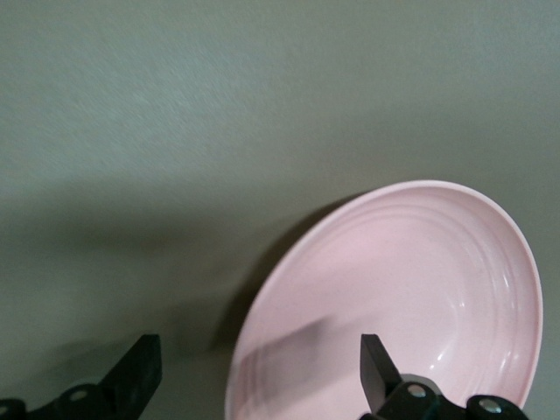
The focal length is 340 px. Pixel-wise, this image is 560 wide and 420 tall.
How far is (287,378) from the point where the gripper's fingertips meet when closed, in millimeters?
27

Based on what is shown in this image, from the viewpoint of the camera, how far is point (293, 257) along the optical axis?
0.499ft

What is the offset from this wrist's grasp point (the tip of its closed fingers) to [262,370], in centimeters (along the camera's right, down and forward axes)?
(0.0, 1.6, 0.5)

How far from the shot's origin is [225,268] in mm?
157

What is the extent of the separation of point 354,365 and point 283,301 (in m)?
0.061

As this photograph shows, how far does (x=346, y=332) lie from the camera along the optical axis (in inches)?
7.18

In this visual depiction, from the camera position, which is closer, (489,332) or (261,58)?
(261,58)

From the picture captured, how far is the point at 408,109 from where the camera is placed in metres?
0.183

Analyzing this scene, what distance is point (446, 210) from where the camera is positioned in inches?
7.21

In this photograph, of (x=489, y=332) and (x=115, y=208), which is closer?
(x=115, y=208)

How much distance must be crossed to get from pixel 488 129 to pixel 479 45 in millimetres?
49

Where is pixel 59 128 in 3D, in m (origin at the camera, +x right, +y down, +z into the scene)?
(-0.085, -0.033, 0.128)

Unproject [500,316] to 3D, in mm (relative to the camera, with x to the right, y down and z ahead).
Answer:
(136, 64, 210)

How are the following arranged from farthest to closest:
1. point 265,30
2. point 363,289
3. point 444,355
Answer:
point 444,355
point 363,289
point 265,30

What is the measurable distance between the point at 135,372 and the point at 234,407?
53 millimetres

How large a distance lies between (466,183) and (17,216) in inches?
8.94

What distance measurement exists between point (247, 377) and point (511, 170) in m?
0.204

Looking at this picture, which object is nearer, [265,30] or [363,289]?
[265,30]

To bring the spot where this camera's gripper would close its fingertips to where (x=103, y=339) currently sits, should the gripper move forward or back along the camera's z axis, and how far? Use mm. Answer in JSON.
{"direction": "back", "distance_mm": 22}

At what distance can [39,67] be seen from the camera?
0.406 feet

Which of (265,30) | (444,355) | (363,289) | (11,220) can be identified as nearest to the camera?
(11,220)

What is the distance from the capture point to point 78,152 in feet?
0.430

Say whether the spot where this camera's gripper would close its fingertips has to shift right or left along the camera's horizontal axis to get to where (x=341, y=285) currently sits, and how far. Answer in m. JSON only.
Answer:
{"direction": "right", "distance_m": 0.041}

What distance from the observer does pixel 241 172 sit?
0.155 metres

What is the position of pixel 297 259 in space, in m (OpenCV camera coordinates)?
(0.007, 0.021, 0.159)

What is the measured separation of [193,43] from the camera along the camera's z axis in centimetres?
14.1

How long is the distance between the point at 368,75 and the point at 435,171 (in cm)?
6.8
